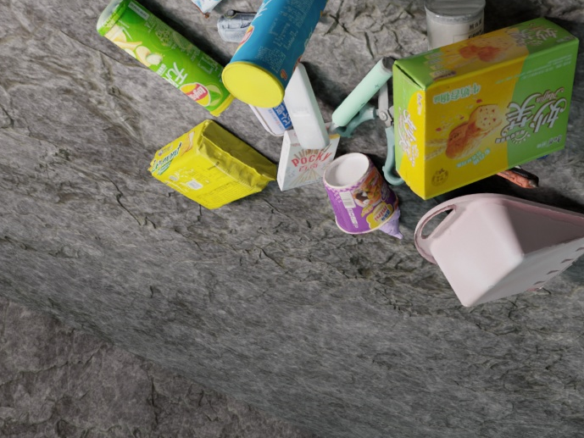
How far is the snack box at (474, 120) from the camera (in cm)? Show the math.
Edge pixels: (393, 129), (575, 73)
Physical size across the line of sight ≈ 22.1 cm
Apparent size = √((575 - 393)² + (129 - 73)²) = 190 px
Focal length ≈ 780 px
Depth = focal length × physical size / apparent size = 780 × 22.1 / 190 = 90.7 cm
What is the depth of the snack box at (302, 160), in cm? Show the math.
Edge pixels: (279, 159), (334, 158)
Physical size across the line of sight ≈ 8.8 cm
Apparent size = √((334 - 279)² + (159 - 158)²) = 55 px
Depth = focal length × physical size / apparent size = 780 × 8.8 / 55 = 124.8 cm
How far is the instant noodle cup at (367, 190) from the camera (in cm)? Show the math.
Edge pixels: (361, 152), (361, 234)
Physical size across the line of sight ≈ 13.4 cm
Apparent size = 234 - 152 = 82 px
Depth = focal length × physical size / apparent size = 780 × 13.4 / 82 = 127.5 cm
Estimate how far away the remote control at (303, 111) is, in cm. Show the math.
Edge pixels: (297, 64), (325, 147)
Physical size across the line of sight ≈ 13.0 cm
Apparent size = √((325 - 297)² + (147 - 64)²) = 88 px
Depth = focal length × physical size / apparent size = 780 × 13.0 / 88 = 115.2 cm
